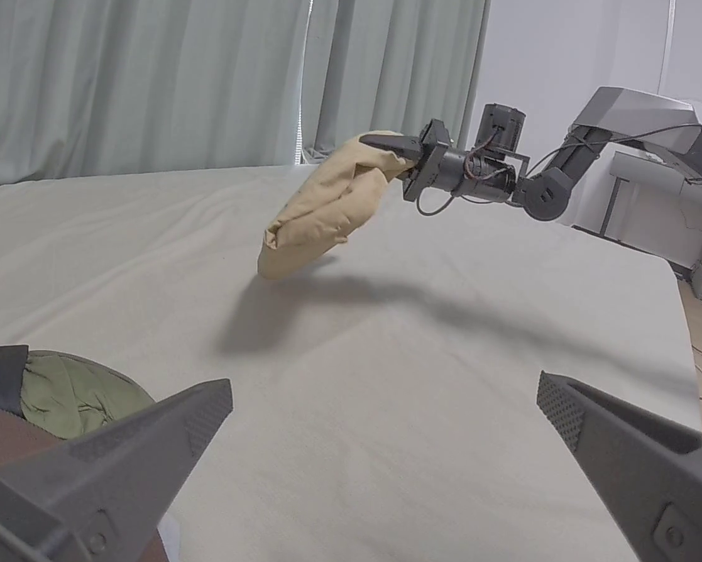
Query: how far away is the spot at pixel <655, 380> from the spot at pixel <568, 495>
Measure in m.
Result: 0.282 meters
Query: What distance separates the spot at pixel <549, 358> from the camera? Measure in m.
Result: 0.420 meters
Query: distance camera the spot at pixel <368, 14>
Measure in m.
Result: 1.162 meters
